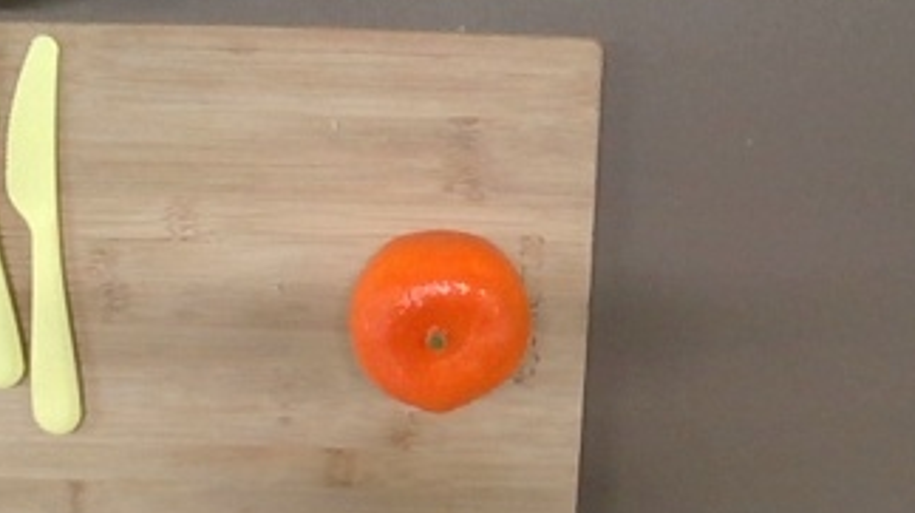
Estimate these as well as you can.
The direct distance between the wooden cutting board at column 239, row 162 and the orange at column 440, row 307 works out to 11 cm.
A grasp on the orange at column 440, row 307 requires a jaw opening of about 7 cm.
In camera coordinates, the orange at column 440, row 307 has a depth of 43 cm.
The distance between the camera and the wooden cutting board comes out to 47 cm.
